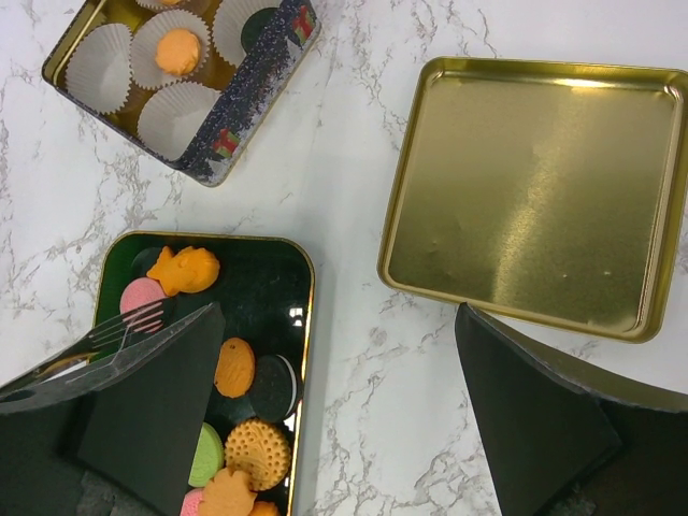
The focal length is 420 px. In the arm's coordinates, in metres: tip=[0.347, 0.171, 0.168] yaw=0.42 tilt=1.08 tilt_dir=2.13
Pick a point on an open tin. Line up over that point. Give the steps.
Open tin: at (232, 134)
Spot straight below the gripper: (394, 329)
Error right in the image ≈ -0.117 m
Error up in the image ≈ 0.148 m
Image right, in the arm's axes = (cos(yaw), sin(yaw)) = (cos(0.42), sin(0.42)) = (0.913, 0.408)
Image up, in the arm's axes = (-sin(yaw), cos(yaw)) = (-0.408, 0.913)
Move = error right * image right + error up * image up = -0.117 * (0.913, 0.408) + 0.148 * (-0.408, 0.913) = (-0.167, 0.087) m
Goal = tip + move = (0.347, 0.171) + (-0.167, 0.087) = (0.180, 0.258) m
Distance to move = sqrt((-0.167)^2 + 0.087^2) = 0.188 m
Already lined up (within 0.02 m)? 0.188 >= 0.02, so no
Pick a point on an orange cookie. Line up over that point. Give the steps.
Orange cookie: at (177, 49)
Spot straight below the gripper: (394, 329)
Error right in the image ≈ -0.173 m
Error up in the image ≈ 0.235 m
Image right, in the arm's axes = (cos(yaw), sin(yaw)) = (cos(0.42), sin(0.42)) = (0.913, 0.408)
Image up, in the arm's axes = (-sin(yaw), cos(yaw)) = (-0.408, 0.913)
Move = error right * image right + error up * image up = -0.173 * (0.913, 0.408) + 0.235 * (-0.408, 0.913) = (-0.254, 0.144) m
Goal = tip + move = (0.347, 0.171) + (-0.254, 0.144) = (0.093, 0.315) m
Distance to move = sqrt((-0.254)^2 + 0.144^2) = 0.292 m
Already lined up (within 0.02 m)? 0.292 >= 0.02, so no
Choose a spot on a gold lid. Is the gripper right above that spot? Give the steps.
Gold lid: at (538, 182)
Spot straight below the gripper: (394, 329)
Error right in the image ≈ 0.101 m
Error up in the image ≈ 0.097 m
Image right, in the arm's axes = (cos(yaw), sin(yaw)) = (cos(0.42), sin(0.42)) = (0.913, 0.408)
Image up, in the arm's axes = (-sin(yaw), cos(yaw)) = (-0.408, 0.913)
Move = error right * image right + error up * image up = 0.101 * (0.913, 0.408) + 0.097 * (-0.408, 0.913) = (0.053, 0.130) m
Goal = tip + move = (0.347, 0.171) + (0.053, 0.130) = (0.400, 0.301) m
Distance to move = sqrt(0.053^2 + 0.130^2) = 0.140 m
Lined up (within 0.02 m)? 0.140 >= 0.02, so no
